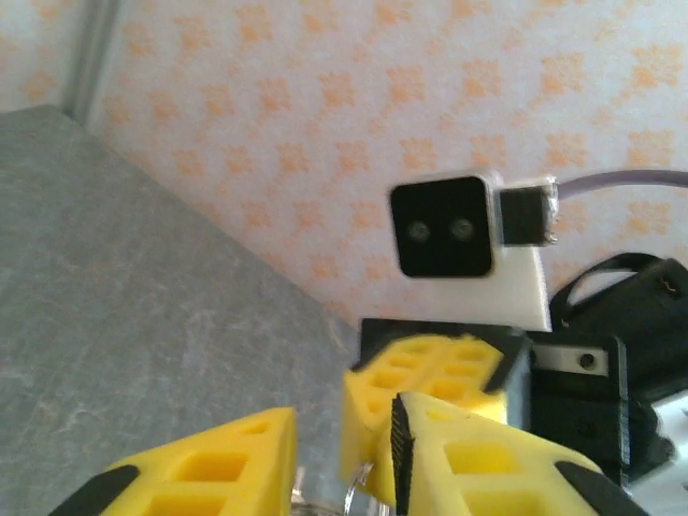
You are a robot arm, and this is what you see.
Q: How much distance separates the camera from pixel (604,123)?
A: approximately 20.1 in
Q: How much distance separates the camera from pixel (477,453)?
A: approximately 2.8 in
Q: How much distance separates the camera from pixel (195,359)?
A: approximately 20.0 in
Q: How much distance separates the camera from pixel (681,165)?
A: approximately 20.1 in
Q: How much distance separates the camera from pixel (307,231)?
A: approximately 27.6 in
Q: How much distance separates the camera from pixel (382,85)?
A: approximately 22.1 in
